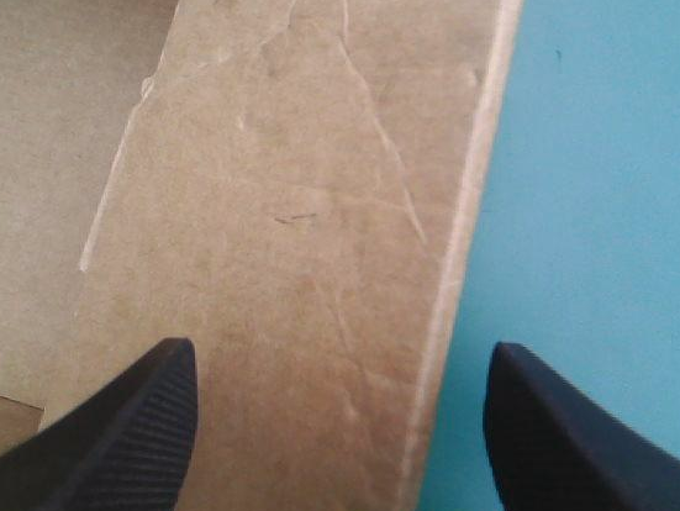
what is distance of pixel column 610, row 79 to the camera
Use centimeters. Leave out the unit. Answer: 22.8
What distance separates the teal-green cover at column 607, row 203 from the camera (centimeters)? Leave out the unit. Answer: 22.2
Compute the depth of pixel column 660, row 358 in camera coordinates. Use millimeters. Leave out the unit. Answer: 213
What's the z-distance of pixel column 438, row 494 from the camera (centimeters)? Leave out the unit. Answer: 21.6
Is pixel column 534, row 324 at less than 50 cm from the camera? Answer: Yes
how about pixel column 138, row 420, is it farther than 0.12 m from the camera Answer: No
